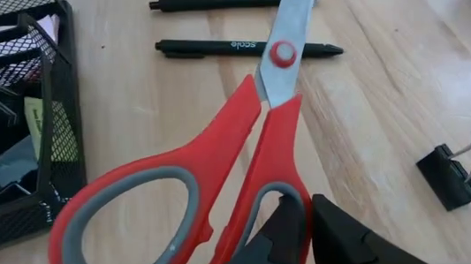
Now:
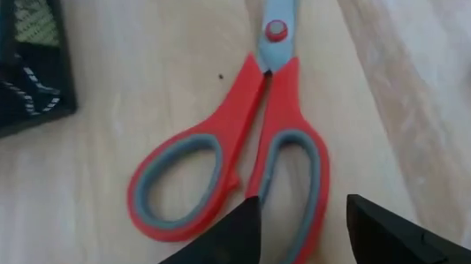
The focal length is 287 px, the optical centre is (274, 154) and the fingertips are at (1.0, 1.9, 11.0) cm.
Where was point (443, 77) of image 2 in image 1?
[390, 180]
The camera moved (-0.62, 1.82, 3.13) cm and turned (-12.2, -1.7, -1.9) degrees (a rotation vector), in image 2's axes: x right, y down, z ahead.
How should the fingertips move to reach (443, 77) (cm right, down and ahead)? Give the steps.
Match in image 1: (390, 180)
Lens distortion: small
Without the rotation = (390, 180) rotated by (12.2, 1.7, 1.9) degrees = (400, 123)
Shift in y = 123 − 77 = 46 px
Pixels from centre = 123 − 154 = -31 px
Depth = (focal length × move down − pixels from centre × move ahead) ÷ shift = (287 × 1.82 − (-31) × 3.13) ÷ 46 = (522.34 − (-97.03)) ÷ 46 = 619.37 ÷ 46 = 13.5 cm
Right of the camera = (x − centre x) × depth ÷ focal length = (443 − 274) × 13.5 ÷ 287 = 7.9 cm
Down from the camera = (y − centre y) × depth ÷ focal length = (77 − 154) × 13.5 ÷ 287 = -3.6 cm
From the fingertips = (right, down, depth) − fingertips = (7.9, -3.6, 13.5) − (1.0, 1.9, 11.0) = (6.9, -5.5, 2.5) cm
Between the fingers? no
